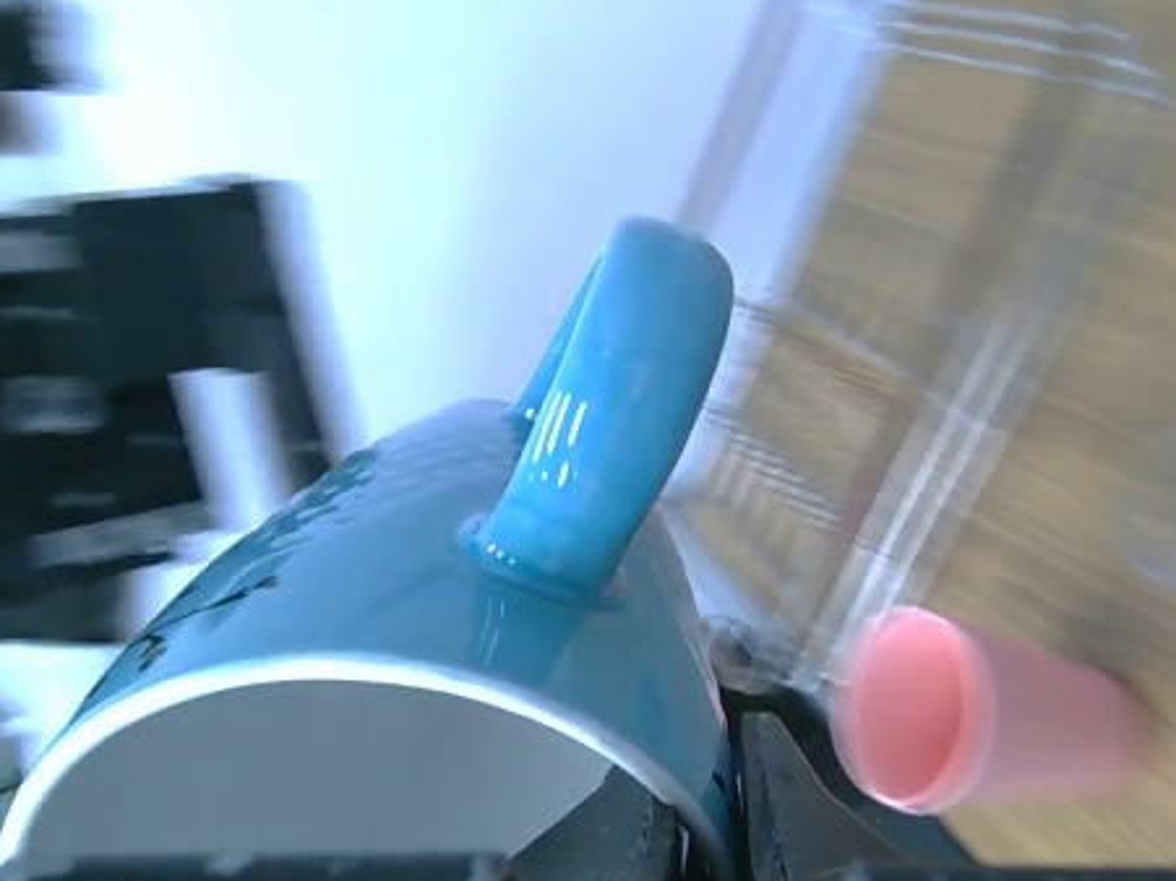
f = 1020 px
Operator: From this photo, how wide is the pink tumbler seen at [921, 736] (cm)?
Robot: 7.7 centimeters.
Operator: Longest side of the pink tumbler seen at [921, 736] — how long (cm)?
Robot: 14.4 centimeters.
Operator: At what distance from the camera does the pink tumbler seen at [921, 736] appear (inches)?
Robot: 19.5 inches.
